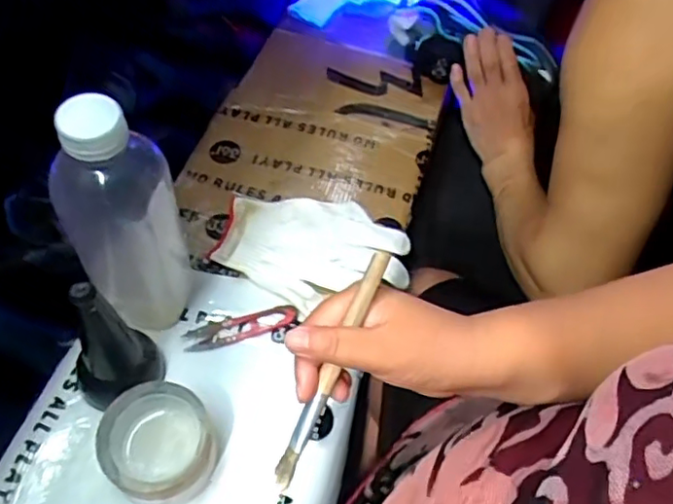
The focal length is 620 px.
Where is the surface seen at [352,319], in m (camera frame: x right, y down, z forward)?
(0.010, 0.040, 0.369)

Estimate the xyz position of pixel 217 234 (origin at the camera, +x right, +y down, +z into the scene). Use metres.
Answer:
(-0.122, -0.017, 0.637)

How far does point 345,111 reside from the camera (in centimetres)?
75.4

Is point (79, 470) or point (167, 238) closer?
point (79, 470)

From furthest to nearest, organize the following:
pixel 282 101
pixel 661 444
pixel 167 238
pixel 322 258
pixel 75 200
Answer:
pixel 282 101, pixel 322 258, pixel 167 238, pixel 75 200, pixel 661 444

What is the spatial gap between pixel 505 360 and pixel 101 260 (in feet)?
1.015

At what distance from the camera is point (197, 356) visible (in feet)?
1.816

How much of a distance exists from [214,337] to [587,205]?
1.165 feet

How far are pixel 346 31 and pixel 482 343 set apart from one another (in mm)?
574

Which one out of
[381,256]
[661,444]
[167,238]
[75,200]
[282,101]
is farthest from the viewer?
[282,101]

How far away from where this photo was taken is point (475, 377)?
37.0cm

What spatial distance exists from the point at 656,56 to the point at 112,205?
1.523 ft

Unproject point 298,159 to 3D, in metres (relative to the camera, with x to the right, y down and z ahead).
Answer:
(-0.043, -0.104, 0.694)

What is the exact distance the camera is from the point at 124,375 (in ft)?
1.666

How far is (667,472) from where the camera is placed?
0.224m

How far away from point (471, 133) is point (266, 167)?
0.275 meters

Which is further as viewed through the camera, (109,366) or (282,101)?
(282,101)

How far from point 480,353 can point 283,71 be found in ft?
1.674

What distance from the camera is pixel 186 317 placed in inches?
22.71

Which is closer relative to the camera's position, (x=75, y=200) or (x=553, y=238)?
(x=75, y=200)

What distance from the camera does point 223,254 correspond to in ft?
1.972

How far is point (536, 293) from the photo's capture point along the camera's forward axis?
0.596 meters

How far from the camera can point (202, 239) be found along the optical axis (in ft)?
2.053
